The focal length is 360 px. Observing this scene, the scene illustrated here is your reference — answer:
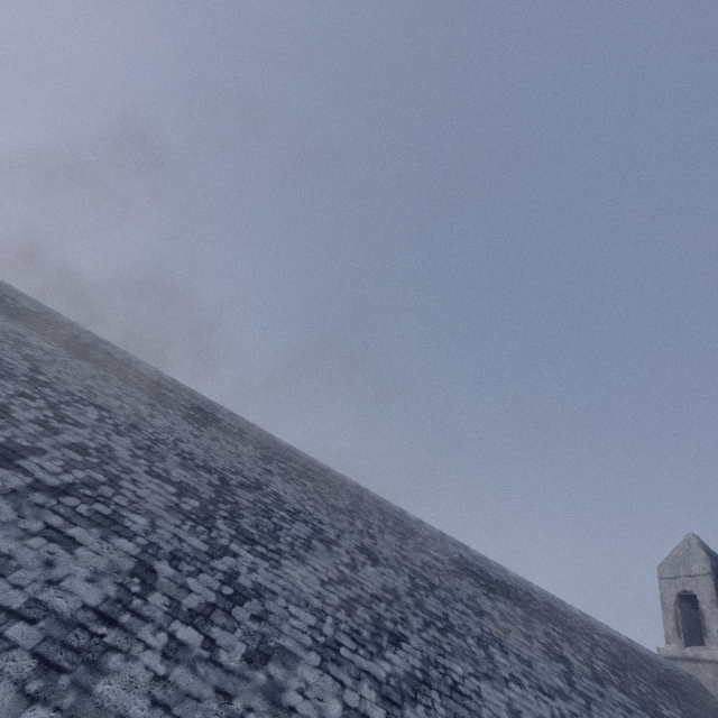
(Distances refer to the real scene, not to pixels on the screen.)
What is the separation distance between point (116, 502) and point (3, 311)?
769 centimetres

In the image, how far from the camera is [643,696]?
7.09 m

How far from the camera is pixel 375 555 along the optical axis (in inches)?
275

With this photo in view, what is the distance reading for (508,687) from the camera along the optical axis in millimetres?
5406

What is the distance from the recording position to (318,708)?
371 cm

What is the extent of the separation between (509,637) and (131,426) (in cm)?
817

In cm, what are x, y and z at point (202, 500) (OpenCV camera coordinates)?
(-257, 233, 589)

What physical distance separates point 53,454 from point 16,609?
100 inches

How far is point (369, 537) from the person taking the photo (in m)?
7.55

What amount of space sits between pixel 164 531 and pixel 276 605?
1.80 m

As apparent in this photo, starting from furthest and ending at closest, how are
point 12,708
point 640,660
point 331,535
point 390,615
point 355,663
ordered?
1. point 640,660
2. point 331,535
3. point 390,615
4. point 355,663
5. point 12,708

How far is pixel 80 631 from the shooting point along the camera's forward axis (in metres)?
3.28

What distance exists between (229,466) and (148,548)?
2961 millimetres

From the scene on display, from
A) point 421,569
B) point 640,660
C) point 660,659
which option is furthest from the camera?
point 660,659

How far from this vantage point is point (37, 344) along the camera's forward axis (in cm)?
823

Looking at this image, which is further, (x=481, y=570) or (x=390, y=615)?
(x=481, y=570)

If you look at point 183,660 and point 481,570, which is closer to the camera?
point 183,660

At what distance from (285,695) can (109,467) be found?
4006 mm

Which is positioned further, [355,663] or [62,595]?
[355,663]

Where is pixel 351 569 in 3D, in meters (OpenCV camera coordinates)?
(-0.13, 3.62, 6.18)

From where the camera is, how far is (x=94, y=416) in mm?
6633

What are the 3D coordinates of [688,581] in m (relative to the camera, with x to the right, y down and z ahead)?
(9.75, 6.60, 10.63)

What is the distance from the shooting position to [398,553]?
754 cm
